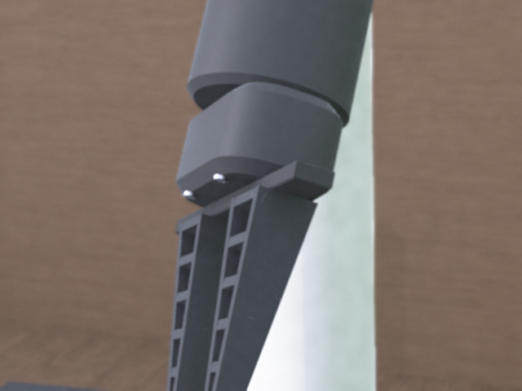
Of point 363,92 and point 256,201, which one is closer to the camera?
point 256,201

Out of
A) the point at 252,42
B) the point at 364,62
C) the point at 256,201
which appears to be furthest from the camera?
the point at 364,62

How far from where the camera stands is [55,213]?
4697 millimetres

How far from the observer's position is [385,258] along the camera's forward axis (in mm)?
4134

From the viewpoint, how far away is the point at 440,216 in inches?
158.37

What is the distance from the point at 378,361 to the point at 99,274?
1.103 m

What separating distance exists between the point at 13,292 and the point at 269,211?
179.52 inches

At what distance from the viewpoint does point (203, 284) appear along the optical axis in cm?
45.8

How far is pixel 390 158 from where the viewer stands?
4.062 m

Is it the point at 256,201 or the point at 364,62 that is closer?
the point at 256,201

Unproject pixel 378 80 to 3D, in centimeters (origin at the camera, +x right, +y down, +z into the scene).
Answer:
(36.8, -36.3, 403.2)

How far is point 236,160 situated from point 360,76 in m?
0.290

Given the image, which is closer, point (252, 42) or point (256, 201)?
point (256, 201)

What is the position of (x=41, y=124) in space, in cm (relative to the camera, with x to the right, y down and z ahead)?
(-79.7, -25.9, 465.2)

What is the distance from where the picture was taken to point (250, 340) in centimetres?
41.0

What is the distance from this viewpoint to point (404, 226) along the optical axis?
13.396ft

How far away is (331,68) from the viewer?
17.36 inches

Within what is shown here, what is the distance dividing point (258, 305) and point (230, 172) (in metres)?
0.046

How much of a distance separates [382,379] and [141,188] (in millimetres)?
1086

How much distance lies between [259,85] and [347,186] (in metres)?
0.286

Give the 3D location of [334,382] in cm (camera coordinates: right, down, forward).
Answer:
(4.2, 10.7, 73.5)

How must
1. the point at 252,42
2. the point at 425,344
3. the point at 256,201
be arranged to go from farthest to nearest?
the point at 425,344, the point at 252,42, the point at 256,201

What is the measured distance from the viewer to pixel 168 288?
14.879 feet
